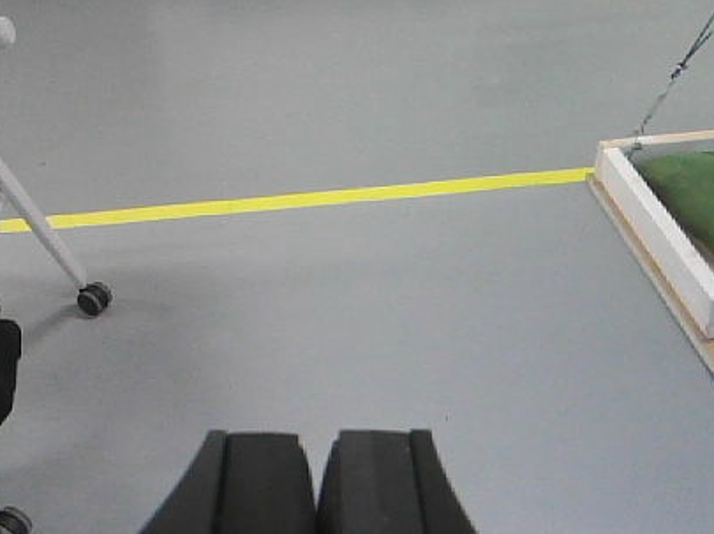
Q1. For this image, determine the depth of the white wooden brace at (667, 240). Measure in feet. Format: JSON
A1. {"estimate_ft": 5.1}

Q2. For this image, determine the depth of the castered chair at (6, 185). Measure in feet. Format: JSON
A2. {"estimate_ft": 4.1}

Q3. For this image, determine the depth of the spot at pixel (104, 96). Measure in feet. Format: JSON
A3. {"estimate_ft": 7.8}

Q4. For this image, determine the depth of the spot at pixel (603, 134). Measure in feet. Format: JSON
A4. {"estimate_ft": 6.8}

Q5. For this image, determine the depth of the spot at pixel (490, 215). Measure in feet. Format: JSON
A5. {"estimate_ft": 5.9}

Q6. For this image, determine the depth of the spot at pixel (44, 393). Measure in feet. Format: JSON
A6. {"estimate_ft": 4.7}

Q7. What's the camera depth reading for the spot at pixel (483, 356)? Measure in feet. Format: JSON
A7. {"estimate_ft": 4.8}

